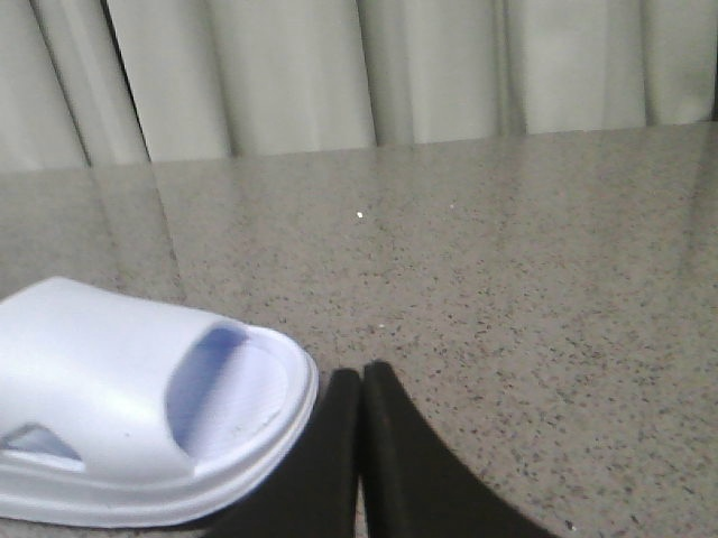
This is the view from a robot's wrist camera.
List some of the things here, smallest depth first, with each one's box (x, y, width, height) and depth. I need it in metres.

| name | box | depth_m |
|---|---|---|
| white plastic slipper | [0, 278, 317, 249] | 0.186 |
| white curtain | [0, 0, 718, 171] | 0.609 |

